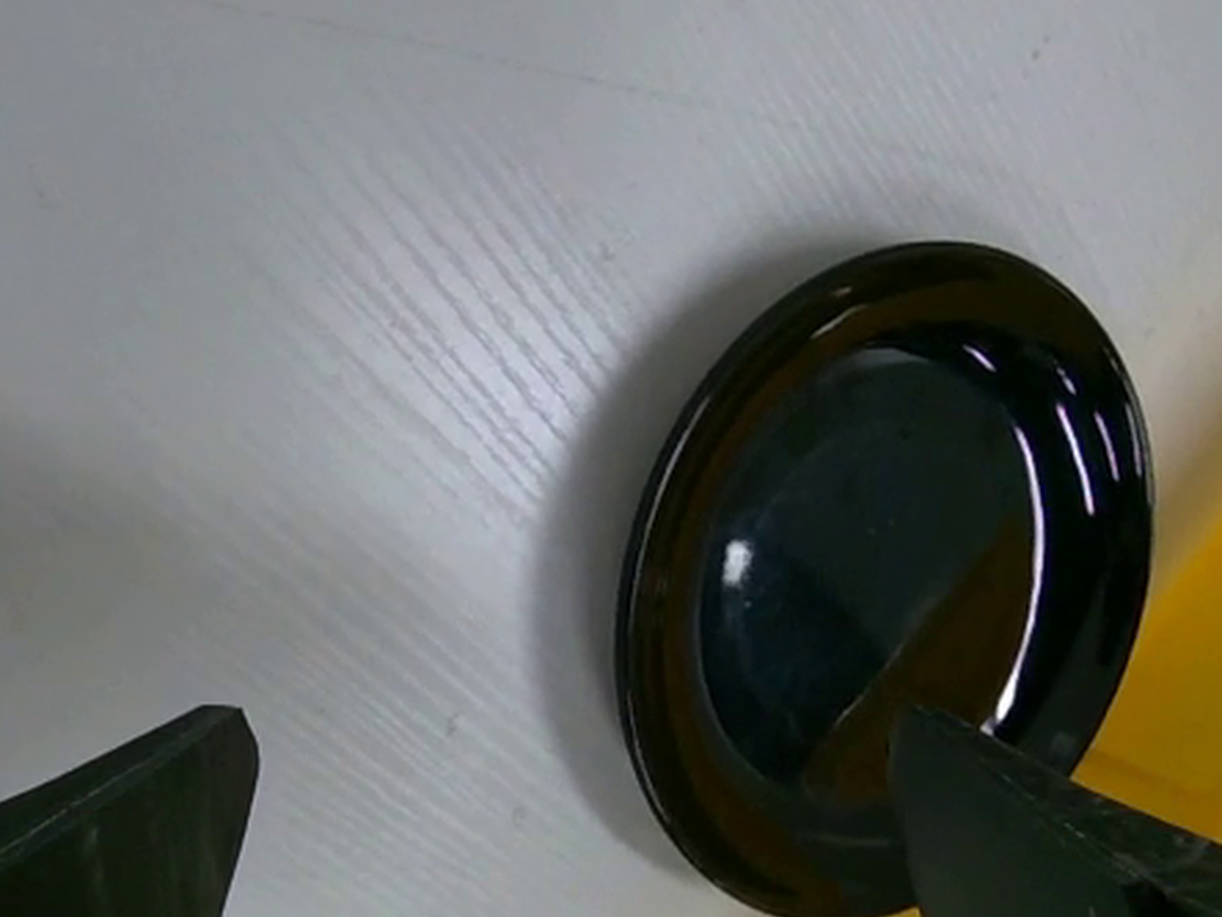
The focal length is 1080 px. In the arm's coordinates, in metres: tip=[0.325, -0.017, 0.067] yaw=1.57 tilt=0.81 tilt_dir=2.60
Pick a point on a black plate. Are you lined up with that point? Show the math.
Black plate: pixel (895, 510)
Where the gripper would land, going straight down: (428, 640)
Error right in the image ≈ 0.105 m
Error up in the image ≈ 0.018 m
Image right, in the arm's axes = (cos(yaw), sin(yaw)) = (cos(1.57), sin(1.57)) = (0.001, 1.000)
Image up, in the arm's axes = (-sin(yaw), cos(yaw)) = (-1.000, 0.001)
Move = error right × image right + error up × image up = 0.105 × (0.001, 1.000) + 0.018 × (-1.000, 0.001) = (-0.018, 0.105) m
Goal = tip + move = (0.325, -0.017) + (-0.018, 0.105) = (0.307, 0.088) m
Distance to move = √((-0.018)² + 0.105²) = 0.107 m
Lined up (within 0.02 m)? 0.107 ≥ 0.02, so no
